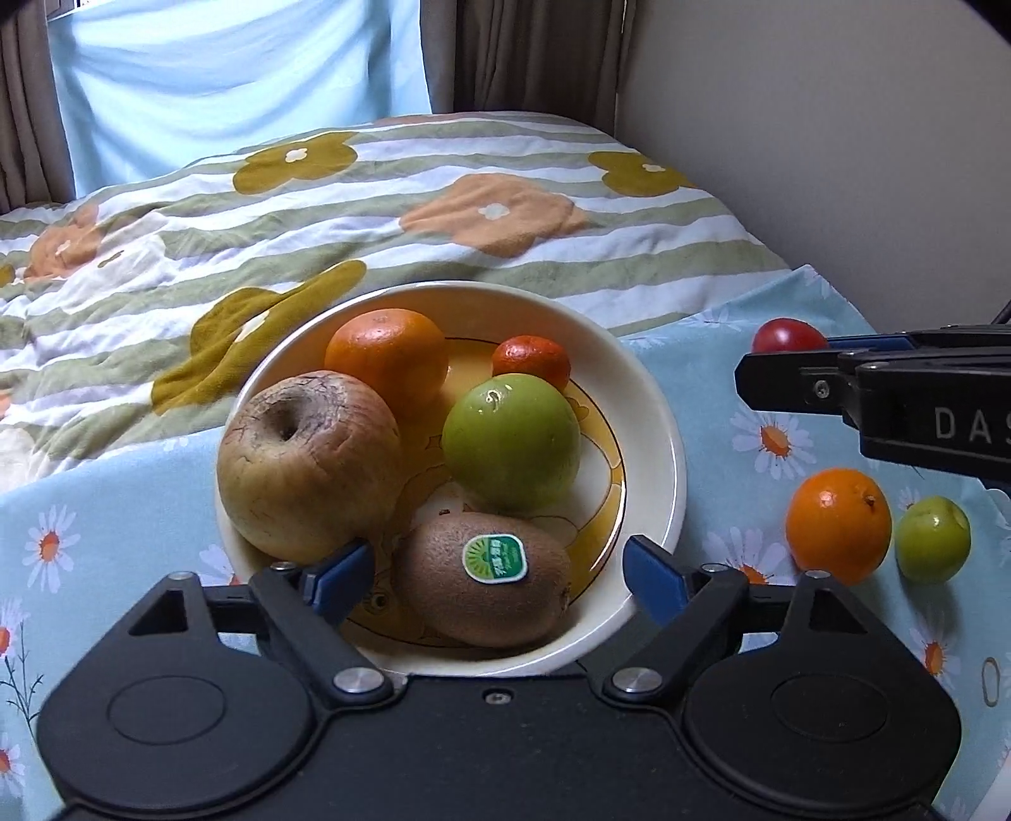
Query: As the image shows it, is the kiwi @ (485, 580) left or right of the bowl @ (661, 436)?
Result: Left
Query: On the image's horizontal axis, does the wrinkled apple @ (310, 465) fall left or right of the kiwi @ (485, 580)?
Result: Left
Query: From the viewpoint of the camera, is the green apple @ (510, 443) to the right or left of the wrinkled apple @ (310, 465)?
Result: Right
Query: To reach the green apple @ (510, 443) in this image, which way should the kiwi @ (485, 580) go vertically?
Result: Up
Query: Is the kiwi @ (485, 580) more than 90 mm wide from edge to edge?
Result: Nope
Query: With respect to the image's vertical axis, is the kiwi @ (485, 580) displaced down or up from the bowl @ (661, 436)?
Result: Down
